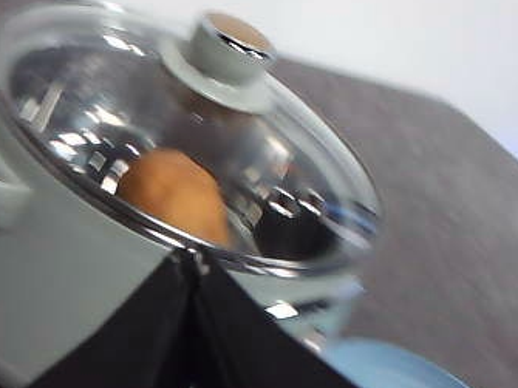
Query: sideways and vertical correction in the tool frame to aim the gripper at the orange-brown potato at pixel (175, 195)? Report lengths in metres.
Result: left by 0.007 m; down by 0.093 m
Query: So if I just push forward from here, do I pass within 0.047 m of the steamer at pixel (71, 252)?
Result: nope
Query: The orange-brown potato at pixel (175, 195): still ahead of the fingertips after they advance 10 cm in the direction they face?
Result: yep
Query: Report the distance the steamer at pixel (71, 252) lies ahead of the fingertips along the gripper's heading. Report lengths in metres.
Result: 0.142 m
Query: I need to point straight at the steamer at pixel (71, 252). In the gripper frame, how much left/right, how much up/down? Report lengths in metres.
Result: left by 0.049 m; down by 0.080 m
